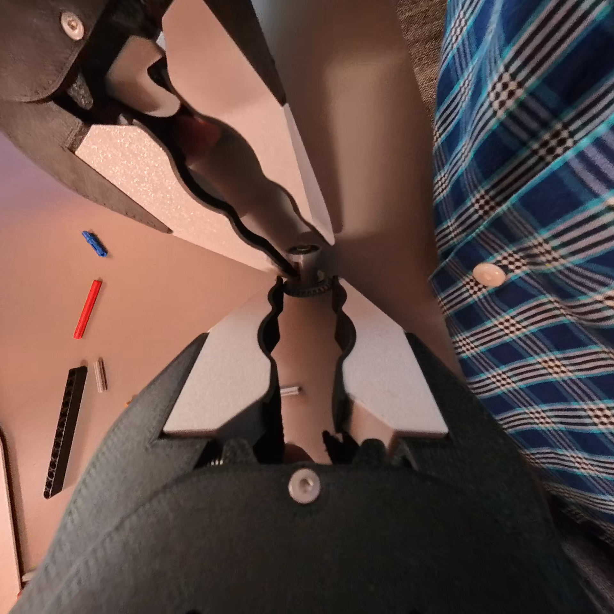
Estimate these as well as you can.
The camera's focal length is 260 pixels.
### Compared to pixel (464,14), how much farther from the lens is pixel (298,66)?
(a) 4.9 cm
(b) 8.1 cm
(b) 8.1 cm

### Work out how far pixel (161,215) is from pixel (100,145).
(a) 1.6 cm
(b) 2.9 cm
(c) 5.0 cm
(b) 2.9 cm

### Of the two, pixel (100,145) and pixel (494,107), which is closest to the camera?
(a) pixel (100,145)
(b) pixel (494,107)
(b) pixel (494,107)

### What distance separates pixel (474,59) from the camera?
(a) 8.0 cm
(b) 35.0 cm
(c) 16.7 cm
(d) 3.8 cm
(a) 8.0 cm

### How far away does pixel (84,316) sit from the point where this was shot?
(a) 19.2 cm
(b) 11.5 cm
(a) 19.2 cm

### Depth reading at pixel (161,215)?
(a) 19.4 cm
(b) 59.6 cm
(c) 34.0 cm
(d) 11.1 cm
(d) 11.1 cm

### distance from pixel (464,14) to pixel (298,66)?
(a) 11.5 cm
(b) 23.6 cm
(a) 11.5 cm

